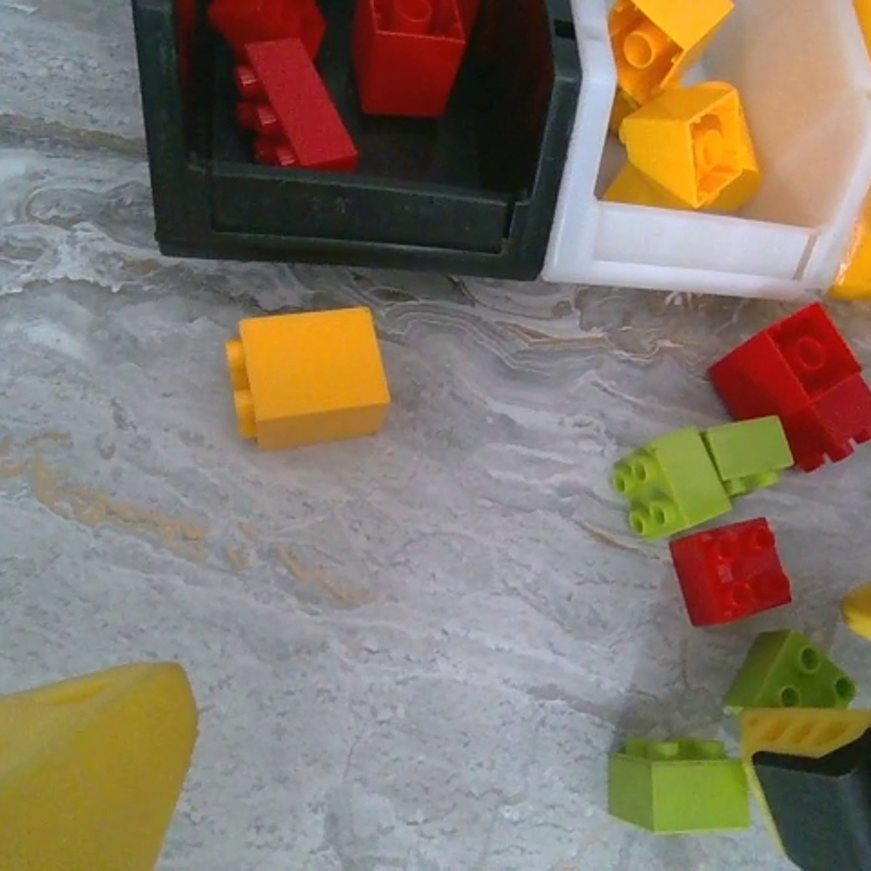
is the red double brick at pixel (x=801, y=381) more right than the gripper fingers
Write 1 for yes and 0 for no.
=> 1
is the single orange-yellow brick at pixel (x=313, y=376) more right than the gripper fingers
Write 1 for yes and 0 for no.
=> 0
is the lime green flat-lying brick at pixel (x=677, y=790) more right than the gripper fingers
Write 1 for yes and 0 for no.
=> 1
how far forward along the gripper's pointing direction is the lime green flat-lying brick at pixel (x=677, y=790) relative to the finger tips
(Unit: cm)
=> about 7.3 centimetres
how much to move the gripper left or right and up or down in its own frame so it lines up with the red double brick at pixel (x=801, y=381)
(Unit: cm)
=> right 9.5 centimetres, down 2.4 centimetres
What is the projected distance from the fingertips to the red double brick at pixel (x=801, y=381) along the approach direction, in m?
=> about 0.181 metres
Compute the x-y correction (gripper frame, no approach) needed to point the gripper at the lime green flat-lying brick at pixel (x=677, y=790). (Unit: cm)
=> right 3.9 centimetres, down 10.9 centimetres
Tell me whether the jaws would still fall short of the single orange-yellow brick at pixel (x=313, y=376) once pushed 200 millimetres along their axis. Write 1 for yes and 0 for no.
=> 0
